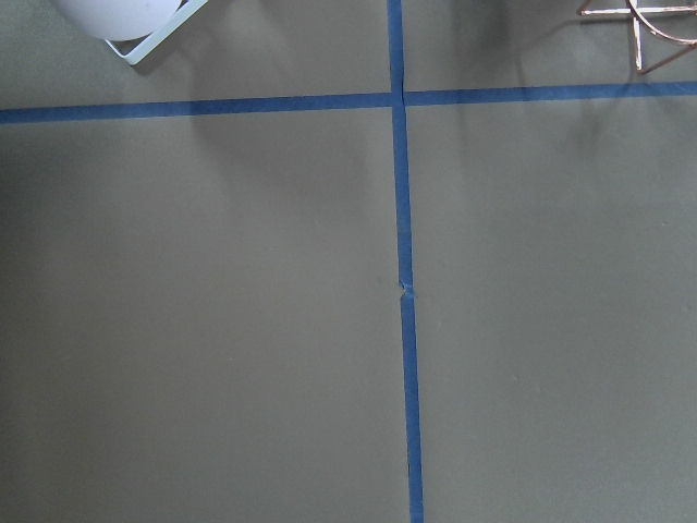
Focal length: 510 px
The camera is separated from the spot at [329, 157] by 0.359 m.
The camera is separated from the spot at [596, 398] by 0.372 m.
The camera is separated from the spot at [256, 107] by 0.355 m.
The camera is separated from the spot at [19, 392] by 0.360 m.
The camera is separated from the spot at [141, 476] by 0.366 m.
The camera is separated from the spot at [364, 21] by 0.354 m.
